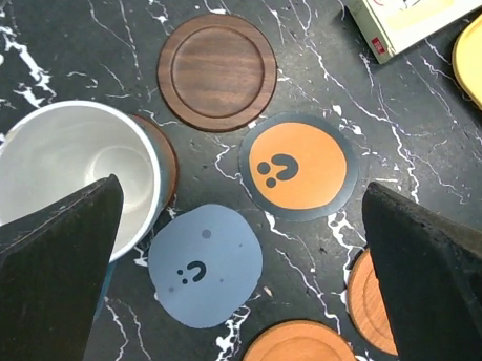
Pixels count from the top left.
**Question:** What's the distance to the small orange coaster at (297, 353) from the camera position in inches? Format: JSON
**Answer:** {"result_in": 11.8}

**Question:** Please work out how wide the blue-grey coaster at (204, 261) is. I need it in inches. Format: JSON
**Answer:** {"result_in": 3.4}

**Question:** What's the distance from my viewpoint to the blue-grey coaster at (204, 261) in inches? Format: JSON
**Answer:** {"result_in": 11.9}

